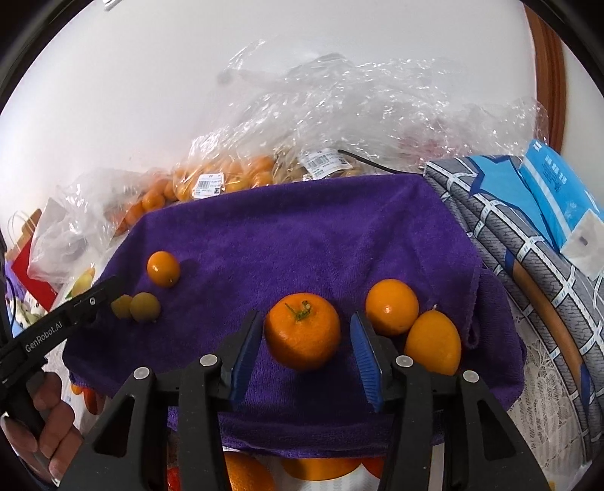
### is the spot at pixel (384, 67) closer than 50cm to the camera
Yes.

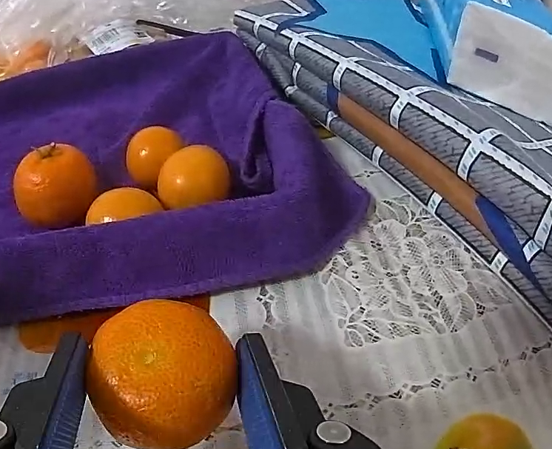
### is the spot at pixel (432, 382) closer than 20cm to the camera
Yes.

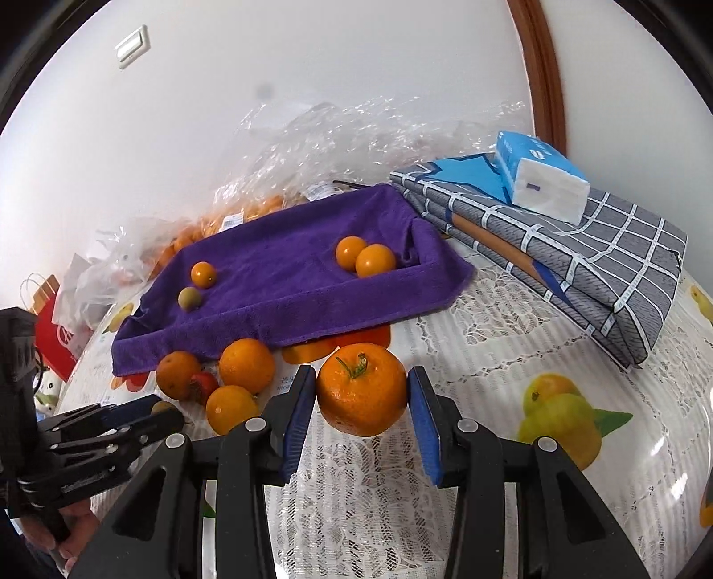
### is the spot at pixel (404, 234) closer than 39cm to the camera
Yes.

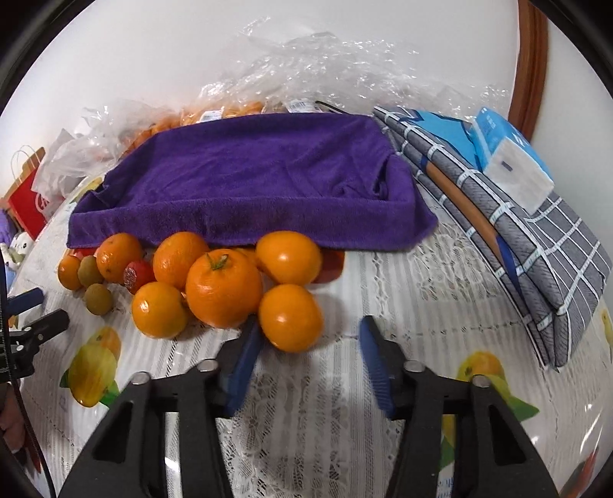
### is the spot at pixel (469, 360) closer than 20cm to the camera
Yes.

